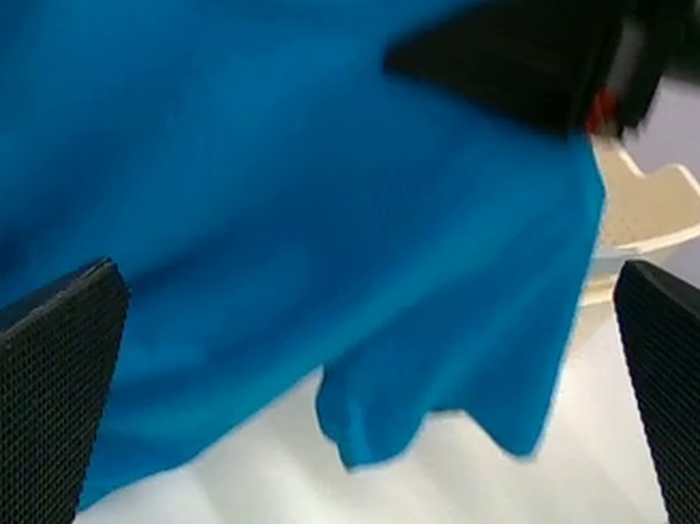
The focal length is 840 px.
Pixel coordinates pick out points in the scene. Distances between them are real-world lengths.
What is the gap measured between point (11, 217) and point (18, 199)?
10mm

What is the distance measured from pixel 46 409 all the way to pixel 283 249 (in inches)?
10.40

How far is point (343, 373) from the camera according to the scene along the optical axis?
1.410 ft

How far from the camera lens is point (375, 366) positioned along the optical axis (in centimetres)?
42.2

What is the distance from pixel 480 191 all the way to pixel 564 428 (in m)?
0.424

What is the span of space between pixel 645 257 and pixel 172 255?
14.24 inches

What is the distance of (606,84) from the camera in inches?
11.55

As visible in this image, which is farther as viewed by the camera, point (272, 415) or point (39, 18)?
point (272, 415)

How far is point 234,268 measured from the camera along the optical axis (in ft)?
1.276

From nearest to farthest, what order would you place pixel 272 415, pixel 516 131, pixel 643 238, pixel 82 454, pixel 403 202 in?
1. pixel 82 454
2. pixel 516 131
3. pixel 403 202
4. pixel 272 415
5. pixel 643 238

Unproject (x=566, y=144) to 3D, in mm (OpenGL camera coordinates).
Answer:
(86, 47, -326)

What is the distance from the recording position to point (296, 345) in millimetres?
396

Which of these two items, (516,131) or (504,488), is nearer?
(516,131)

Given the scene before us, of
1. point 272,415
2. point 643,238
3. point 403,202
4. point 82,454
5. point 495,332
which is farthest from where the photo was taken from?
point 643,238

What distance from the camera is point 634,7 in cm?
27.3

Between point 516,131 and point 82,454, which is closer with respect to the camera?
point 82,454

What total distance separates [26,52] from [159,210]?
0.280 ft

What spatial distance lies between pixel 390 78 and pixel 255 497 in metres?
0.344

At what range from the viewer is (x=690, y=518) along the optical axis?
0.396 feet

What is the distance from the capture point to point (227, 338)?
0.403 m

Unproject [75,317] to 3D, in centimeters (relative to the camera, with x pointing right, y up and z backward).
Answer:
(-4.2, -0.8, -13.1)

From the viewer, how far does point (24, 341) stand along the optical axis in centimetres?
11.3

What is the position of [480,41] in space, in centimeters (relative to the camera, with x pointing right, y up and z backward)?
(4.9, 8.3, -30.6)
